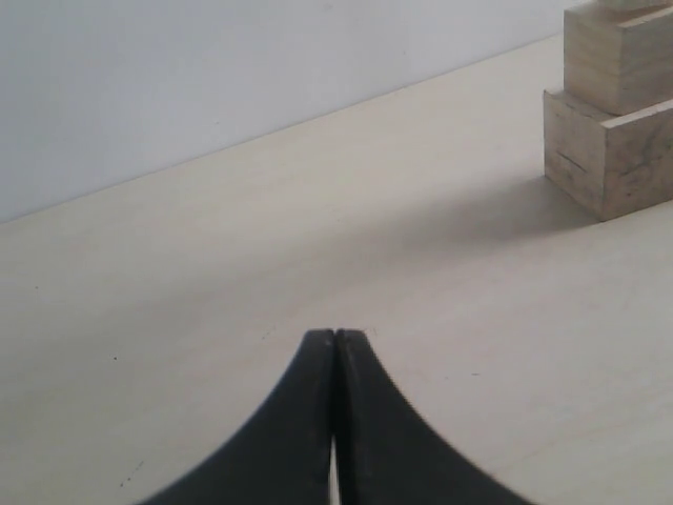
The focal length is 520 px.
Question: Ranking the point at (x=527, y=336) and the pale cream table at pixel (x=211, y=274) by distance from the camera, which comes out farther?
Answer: the pale cream table at pixel (x=211, y=274)

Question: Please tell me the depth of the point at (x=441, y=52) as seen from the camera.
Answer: 66.1 cm

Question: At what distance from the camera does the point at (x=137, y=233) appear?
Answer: 54.9 cm

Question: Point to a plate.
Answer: plate not found

